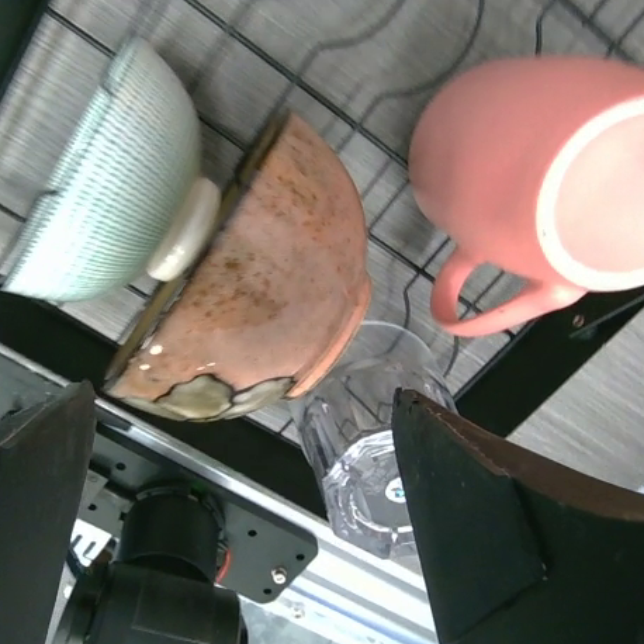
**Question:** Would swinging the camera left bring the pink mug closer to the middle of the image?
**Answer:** no

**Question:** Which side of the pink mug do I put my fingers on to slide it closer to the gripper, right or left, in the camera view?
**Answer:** right

